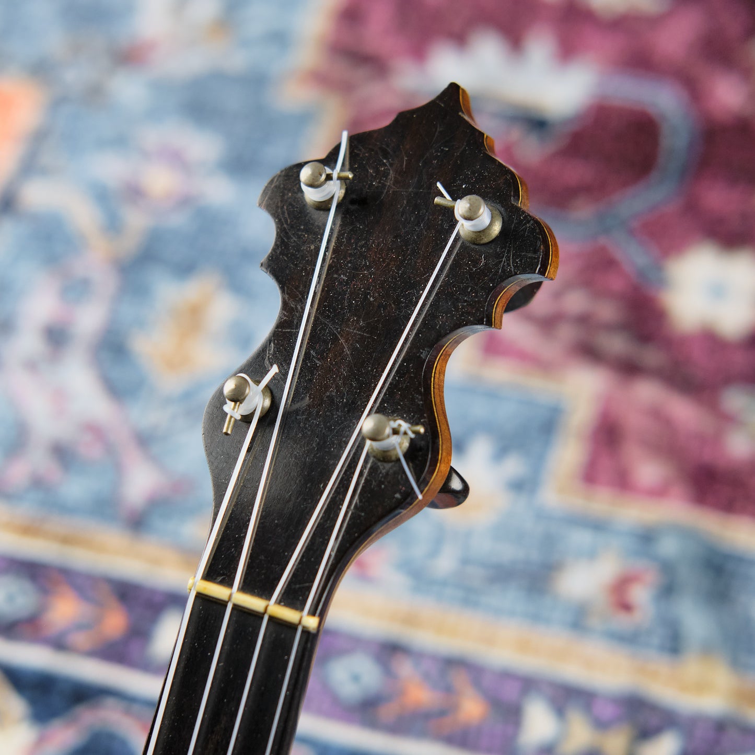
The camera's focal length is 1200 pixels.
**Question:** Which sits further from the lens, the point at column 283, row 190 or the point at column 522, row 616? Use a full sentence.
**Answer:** As for the point at column 522, row 616 and the point at column 283, row 190, the farther away is the point at column 522, row 616.

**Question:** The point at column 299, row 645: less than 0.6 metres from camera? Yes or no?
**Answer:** yes

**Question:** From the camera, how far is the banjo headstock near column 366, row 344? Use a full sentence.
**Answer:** From the lens, the banjo headstock near column 366, row 344 is about 0.306 metres away.

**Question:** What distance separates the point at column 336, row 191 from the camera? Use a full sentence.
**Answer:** The distance between the lens and the point at column 336, row 191 is 0.315 metres.

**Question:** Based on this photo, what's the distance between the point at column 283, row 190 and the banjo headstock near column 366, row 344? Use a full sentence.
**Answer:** The segment joining the point at column 283, row 190 and the banjo headstock near column 366, row 344 has a length of 0.051 metres.

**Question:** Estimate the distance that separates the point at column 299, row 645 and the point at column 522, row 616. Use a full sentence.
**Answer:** The estimated distance from the point at column 522, row 616 to the point at column 299, row 645 is 0.178 metres.

